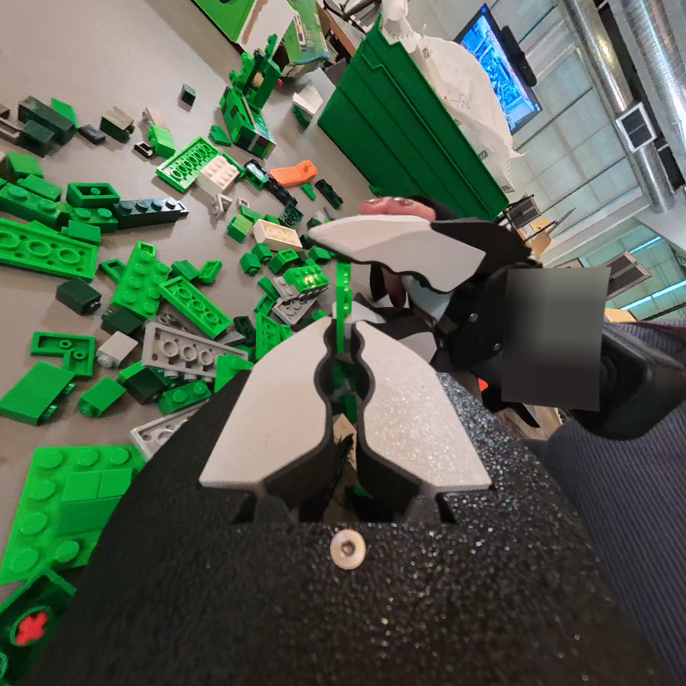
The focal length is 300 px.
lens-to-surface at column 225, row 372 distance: 125 mm
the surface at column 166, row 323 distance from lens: 124 mm
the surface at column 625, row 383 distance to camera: 125 mm
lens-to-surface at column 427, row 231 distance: 137 mm
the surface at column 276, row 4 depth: 304 mm
